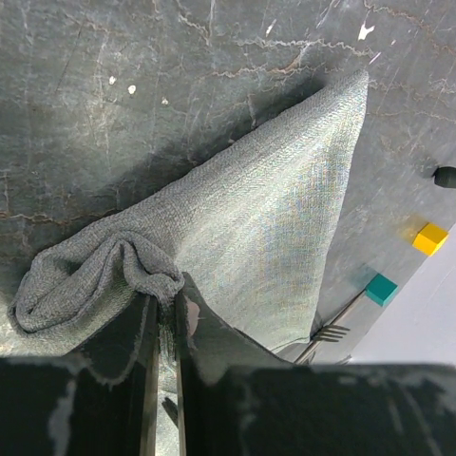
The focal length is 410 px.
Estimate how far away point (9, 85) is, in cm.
9.4
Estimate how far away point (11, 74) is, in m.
0.093
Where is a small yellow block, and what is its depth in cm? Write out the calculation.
Pixel: (432, 237)
Opposite edges: (421, 251), (438, 226)
Apparent size = √((438 − 421)² + (251 − 226)²) = 30 px
True size ≈ 3.7 cm
Distance from the camera = focal length × true size / apparent size = 410 × 3.7 / 30 = 50.6 cm
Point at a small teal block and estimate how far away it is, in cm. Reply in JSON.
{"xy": [382, 289], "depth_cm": 48.6}
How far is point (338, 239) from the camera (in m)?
0.314
